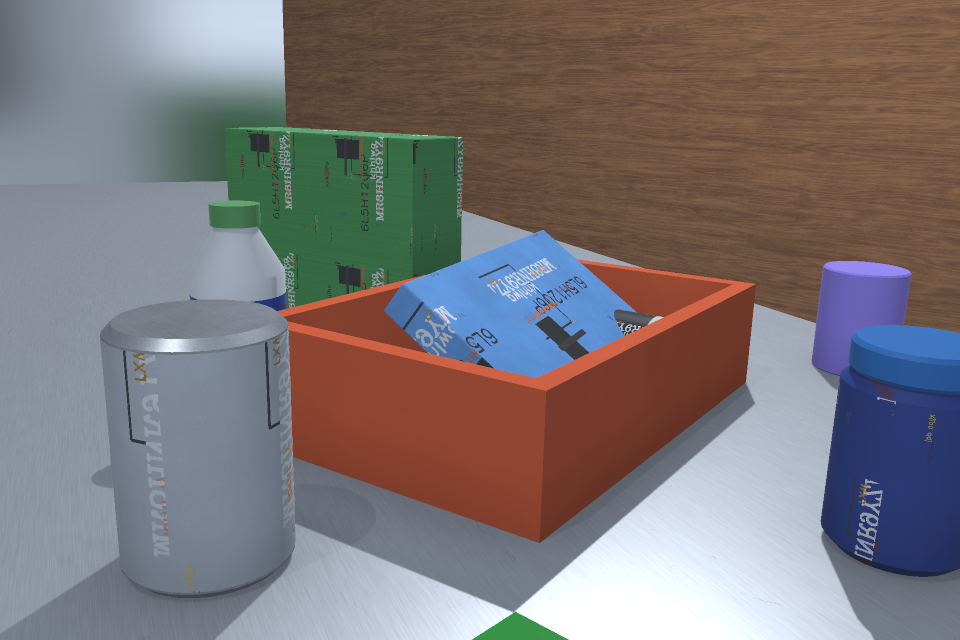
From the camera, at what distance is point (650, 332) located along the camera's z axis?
48.7 cm

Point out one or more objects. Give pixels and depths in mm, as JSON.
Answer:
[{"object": "can", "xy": [200, 444], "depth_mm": 334}, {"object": "jar", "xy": [897, 452], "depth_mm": 368}]

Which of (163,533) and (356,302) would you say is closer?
(163,533)

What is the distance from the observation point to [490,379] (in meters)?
0.402

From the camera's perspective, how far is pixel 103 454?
1.609ft

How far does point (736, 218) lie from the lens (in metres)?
3.879

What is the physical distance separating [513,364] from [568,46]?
4.063m

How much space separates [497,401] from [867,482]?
167mm

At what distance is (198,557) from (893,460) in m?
0.292

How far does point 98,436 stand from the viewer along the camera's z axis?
0.515 m

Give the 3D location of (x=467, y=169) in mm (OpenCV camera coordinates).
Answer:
(-70, -841, 4834)

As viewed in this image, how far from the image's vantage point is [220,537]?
0.346m

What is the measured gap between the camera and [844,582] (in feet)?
1.236

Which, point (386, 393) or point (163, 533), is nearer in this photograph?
point (163, 533)

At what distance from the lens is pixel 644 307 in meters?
0.665

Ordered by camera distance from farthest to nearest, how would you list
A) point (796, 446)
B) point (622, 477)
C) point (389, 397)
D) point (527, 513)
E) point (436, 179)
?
point (436, 179), point (796, 446), point (622, 477), point (389, 397), point (527, 513)

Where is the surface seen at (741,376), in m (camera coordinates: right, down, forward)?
(0.191, 0.041, 0.632)

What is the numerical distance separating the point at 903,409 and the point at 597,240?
4051 millimetres
